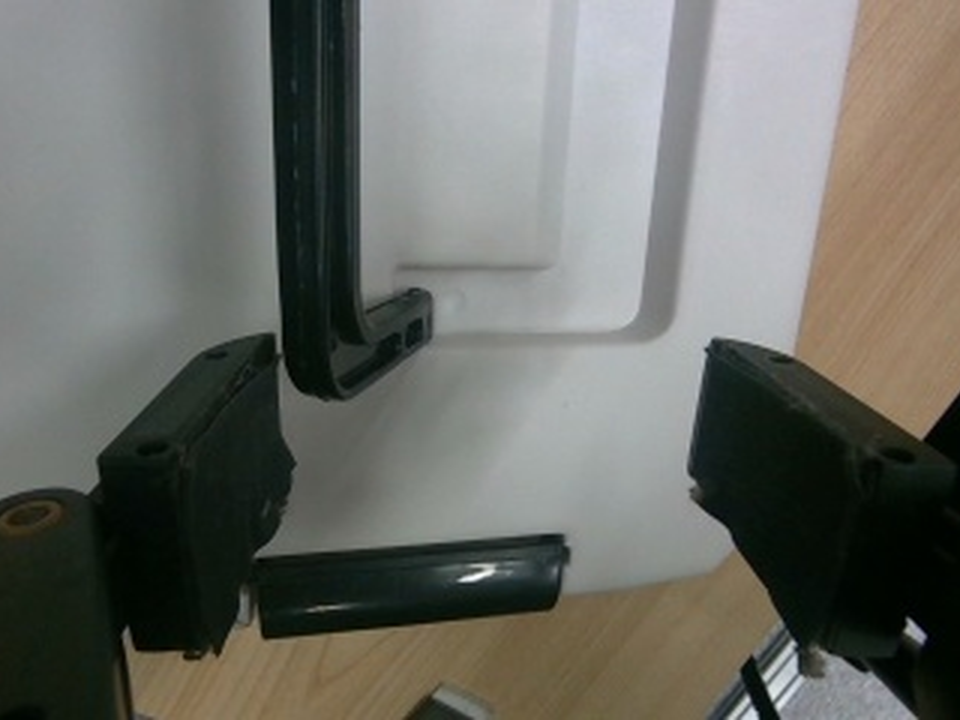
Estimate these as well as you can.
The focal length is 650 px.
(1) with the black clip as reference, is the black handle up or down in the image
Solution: Up
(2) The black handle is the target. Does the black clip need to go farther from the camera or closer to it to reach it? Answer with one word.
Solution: Closer
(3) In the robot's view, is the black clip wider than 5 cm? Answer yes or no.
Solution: No
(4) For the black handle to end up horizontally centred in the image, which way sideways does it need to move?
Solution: Right
